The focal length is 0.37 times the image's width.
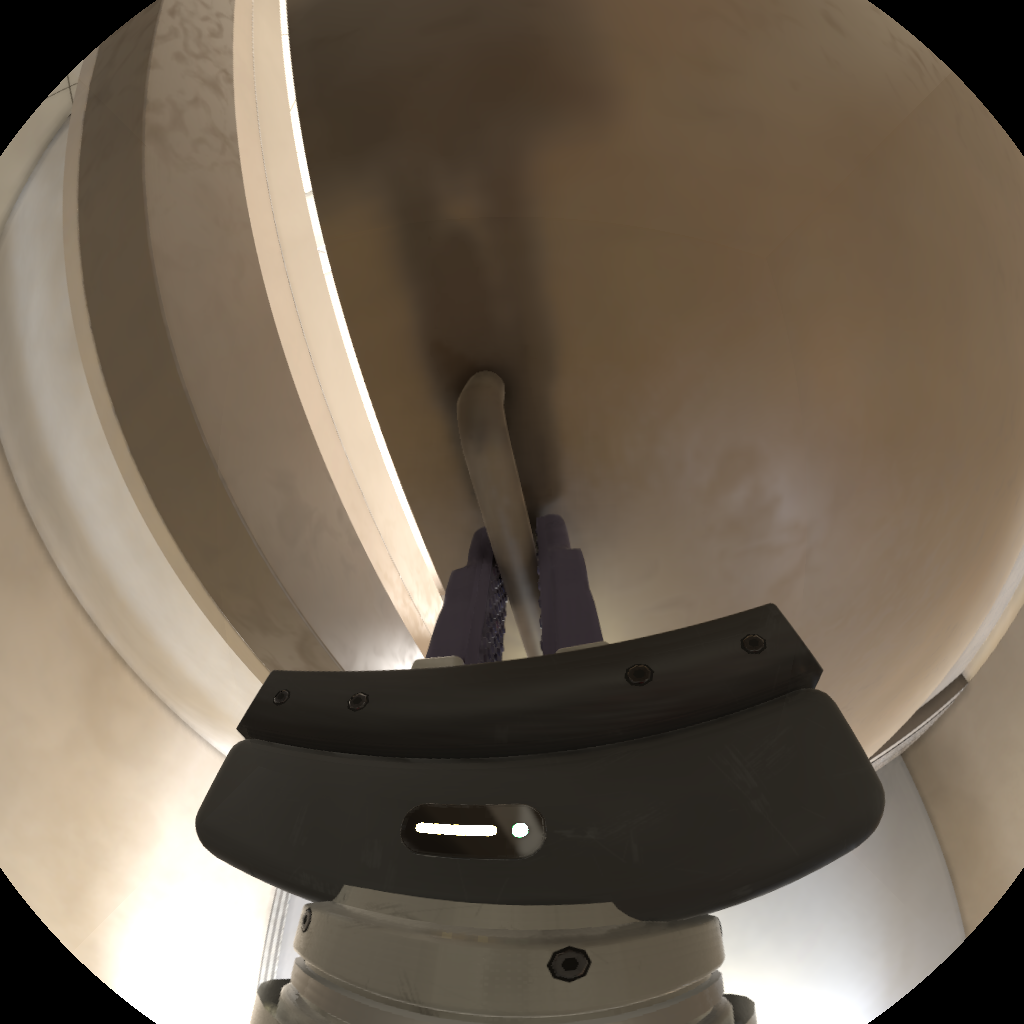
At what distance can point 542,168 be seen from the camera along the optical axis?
3.56 inches

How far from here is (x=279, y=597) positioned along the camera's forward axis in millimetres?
186

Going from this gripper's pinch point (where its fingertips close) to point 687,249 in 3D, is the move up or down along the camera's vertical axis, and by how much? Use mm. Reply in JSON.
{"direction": "up", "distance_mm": 108}

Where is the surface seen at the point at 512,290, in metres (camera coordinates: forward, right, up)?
(0.114, 0.000, 0.076)

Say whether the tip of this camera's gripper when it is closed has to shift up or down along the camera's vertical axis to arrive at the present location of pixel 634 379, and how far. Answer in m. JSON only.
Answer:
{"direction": "up", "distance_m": 0.062}

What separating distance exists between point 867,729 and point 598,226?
0.86 metres

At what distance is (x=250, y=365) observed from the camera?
0.17 m

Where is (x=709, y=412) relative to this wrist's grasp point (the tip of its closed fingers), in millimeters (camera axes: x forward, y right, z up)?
(-18, 76, 52)

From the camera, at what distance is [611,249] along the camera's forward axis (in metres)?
0.10

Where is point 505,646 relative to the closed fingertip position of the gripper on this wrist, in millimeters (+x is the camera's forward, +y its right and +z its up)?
(48, -8, -63)

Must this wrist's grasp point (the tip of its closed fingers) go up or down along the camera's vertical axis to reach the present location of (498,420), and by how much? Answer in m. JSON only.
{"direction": "up", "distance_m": 0.037}

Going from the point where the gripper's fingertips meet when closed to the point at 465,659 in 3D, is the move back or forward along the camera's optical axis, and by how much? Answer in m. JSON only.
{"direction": "back", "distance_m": 0.068}

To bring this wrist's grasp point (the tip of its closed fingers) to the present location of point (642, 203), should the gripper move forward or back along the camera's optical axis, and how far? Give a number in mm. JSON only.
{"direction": "back", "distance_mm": 57}

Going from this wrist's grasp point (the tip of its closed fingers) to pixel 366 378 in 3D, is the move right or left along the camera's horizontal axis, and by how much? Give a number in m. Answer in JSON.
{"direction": "left", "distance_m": 0.059}

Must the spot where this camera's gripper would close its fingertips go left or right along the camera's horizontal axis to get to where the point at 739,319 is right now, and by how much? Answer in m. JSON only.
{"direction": "right", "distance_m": 0.085}

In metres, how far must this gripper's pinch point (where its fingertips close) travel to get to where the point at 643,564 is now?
0.06

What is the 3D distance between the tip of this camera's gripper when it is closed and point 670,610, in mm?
99

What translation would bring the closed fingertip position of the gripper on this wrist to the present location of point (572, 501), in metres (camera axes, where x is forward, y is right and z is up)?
(0.003, 0.021, 0.017)

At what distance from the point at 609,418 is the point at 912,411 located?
7.83 inches

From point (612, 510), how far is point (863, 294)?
16.9cm
